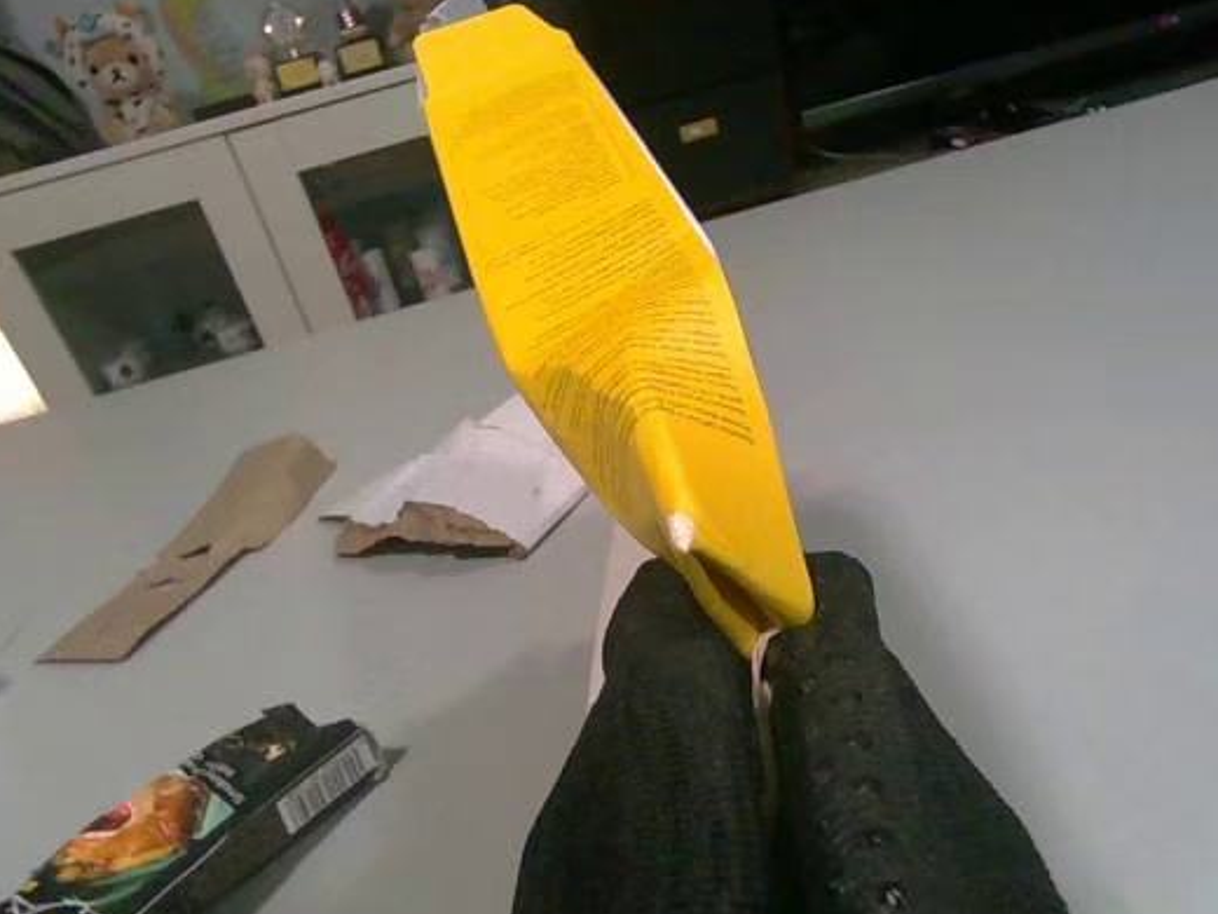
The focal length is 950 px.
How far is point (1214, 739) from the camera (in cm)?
20.7
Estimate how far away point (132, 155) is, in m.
1.06
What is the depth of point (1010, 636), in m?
0.25
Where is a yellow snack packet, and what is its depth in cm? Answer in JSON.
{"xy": [612, 329], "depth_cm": 11.0}
